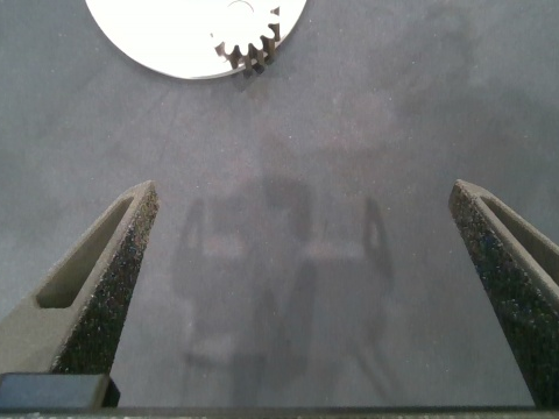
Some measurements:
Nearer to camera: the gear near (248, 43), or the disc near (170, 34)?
gear

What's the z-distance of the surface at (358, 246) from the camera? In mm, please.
231

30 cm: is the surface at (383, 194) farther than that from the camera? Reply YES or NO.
NO

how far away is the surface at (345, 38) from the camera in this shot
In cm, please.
22.5

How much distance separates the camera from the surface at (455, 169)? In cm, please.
22.8

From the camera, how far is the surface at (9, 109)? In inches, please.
9.0

